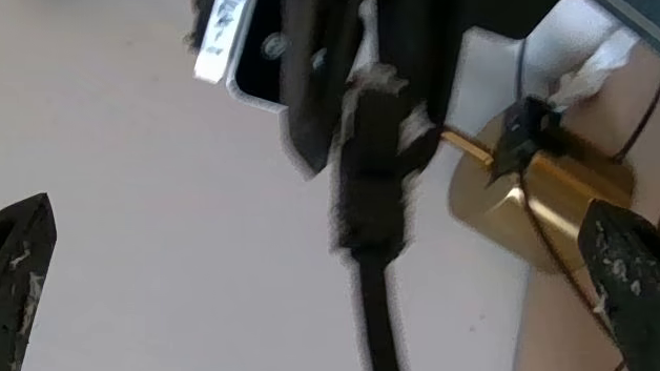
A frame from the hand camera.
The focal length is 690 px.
(1) Can you tell how far the point at (580,311) is from the camera in mm? Answer in JSON.
Solution: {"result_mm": 563}
(2) Which is nearer in depth, the point at (531,251) or the point at (64,162)? Answer in JSON.
Solution: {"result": "point at (64,162)"}
(3) What's the 3D distance the point at (64,162) to the point at (74,211) in mm? Answer in JSON.
Solution: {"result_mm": 40}
(4) So is the point at (346,137) further from the camera than 78 mm, would you say? Answer in JSON.
Solution: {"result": true}
(5) Quick one: depth of the point at (69,210) in mm? Answer in JSON.
Solution: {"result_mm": 473}
